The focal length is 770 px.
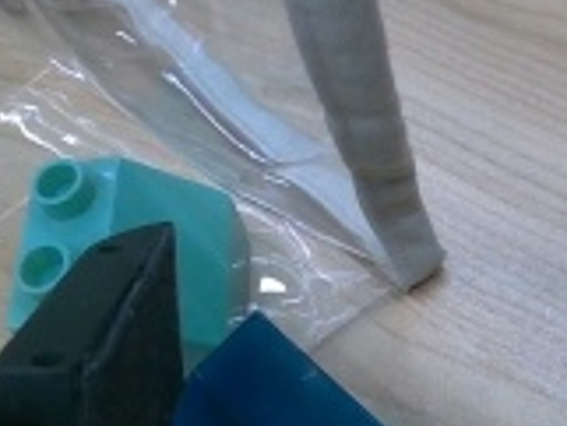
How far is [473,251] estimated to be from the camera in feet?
0.481

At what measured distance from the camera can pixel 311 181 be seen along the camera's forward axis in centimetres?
15.5

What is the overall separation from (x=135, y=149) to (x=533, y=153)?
8.7 centimetres

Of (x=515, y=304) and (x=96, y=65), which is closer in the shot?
(x=515, y=304)

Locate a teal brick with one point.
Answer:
[184,227]

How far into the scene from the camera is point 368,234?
0.144 metres

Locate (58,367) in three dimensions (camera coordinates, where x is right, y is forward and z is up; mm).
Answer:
(-19, 66, -13)

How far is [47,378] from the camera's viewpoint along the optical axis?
0.065 metres

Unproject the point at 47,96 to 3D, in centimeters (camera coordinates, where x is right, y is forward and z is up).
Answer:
(-5.6, 18.8, 2.8)

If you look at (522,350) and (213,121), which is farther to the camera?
(213,121)

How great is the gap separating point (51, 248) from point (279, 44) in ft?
0.278

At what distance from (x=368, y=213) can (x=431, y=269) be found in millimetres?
20

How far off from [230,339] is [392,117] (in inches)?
1.47

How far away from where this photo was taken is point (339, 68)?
0.300 feet

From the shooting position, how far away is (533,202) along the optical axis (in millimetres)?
150

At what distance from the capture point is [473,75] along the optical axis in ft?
0.556

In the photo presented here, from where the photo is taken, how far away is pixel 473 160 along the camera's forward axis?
158mm
